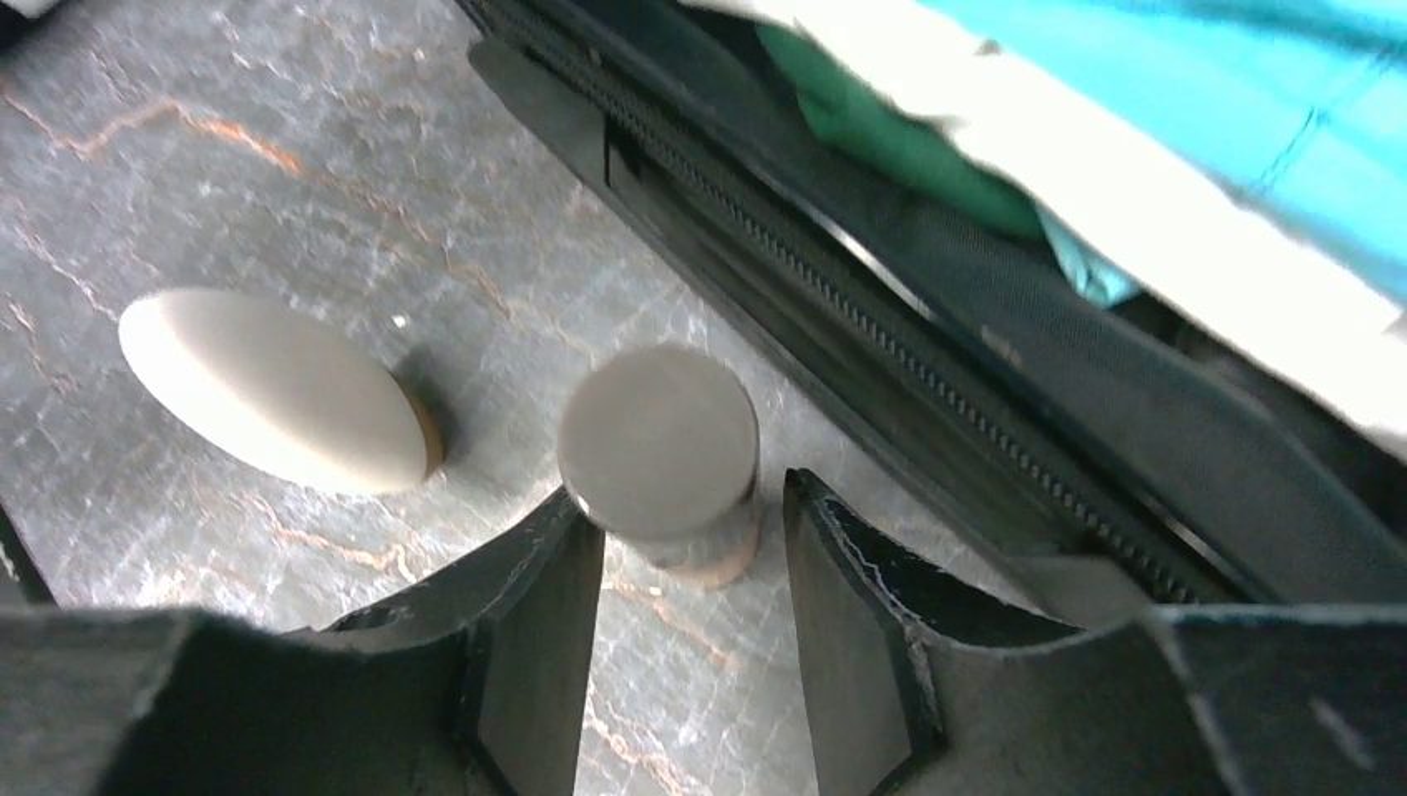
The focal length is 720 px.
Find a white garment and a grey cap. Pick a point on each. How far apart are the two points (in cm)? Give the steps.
White garment: pixel (1243, 277), depth ~ 12.9 cm
Grey cap: pixel (657, 435), depth ~ 10.6 cm
Difference in the image plane ~ 10.8 cm
Depth difference = 12.9 - 10.6 = 2.3 cm
Total distance = sqrt(difference in the image plane**2 + depth difference**2) = sqrt(10.8**2 + 2.3**2) = 11.0 cm
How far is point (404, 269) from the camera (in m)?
0.26
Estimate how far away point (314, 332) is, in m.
0.19
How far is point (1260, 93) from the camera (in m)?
0.12
